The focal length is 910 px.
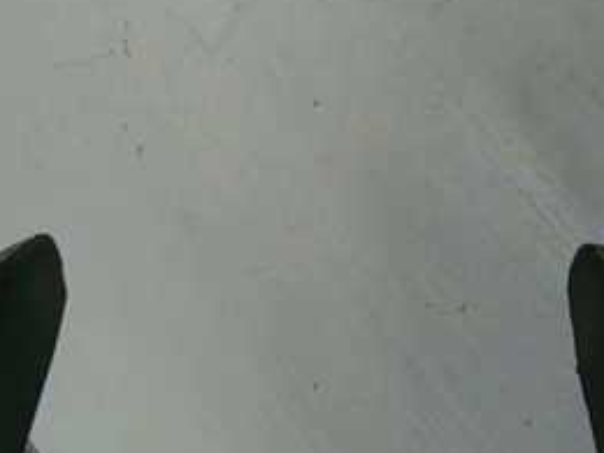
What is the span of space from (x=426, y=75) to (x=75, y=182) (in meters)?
0.14

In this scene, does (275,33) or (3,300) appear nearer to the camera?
(3,300)

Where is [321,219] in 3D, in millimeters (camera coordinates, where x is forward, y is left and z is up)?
(266, -6, 2)

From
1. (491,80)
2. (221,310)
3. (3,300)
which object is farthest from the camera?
(221,310)

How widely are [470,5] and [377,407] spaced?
4.68 inches

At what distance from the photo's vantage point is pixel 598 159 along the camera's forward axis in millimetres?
215

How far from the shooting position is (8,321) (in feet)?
0.43

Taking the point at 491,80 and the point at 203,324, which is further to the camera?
the point at 203,324

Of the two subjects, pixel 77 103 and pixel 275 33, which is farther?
pixel 77 103

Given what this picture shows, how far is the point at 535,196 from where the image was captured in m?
0.23

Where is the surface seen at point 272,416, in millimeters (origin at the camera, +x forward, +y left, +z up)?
(294, 9, -60)

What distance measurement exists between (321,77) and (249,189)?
4.4 cm

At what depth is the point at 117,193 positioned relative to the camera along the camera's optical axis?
0.31m

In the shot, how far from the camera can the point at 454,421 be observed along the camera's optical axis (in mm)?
255

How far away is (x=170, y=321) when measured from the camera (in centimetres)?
31.1

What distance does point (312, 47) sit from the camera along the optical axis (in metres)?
0.26

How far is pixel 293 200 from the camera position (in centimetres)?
27.1

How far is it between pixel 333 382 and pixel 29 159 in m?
0.14

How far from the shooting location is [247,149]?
0.906ft

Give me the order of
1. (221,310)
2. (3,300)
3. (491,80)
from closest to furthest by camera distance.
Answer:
1. (3,300)
2. (491,80)
3. (221,310)

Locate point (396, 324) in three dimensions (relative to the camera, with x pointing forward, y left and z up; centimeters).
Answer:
(25.9, -2.7, -2.7)

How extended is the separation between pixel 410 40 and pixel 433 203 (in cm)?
4.4

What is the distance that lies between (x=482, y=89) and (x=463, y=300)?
0.188ft
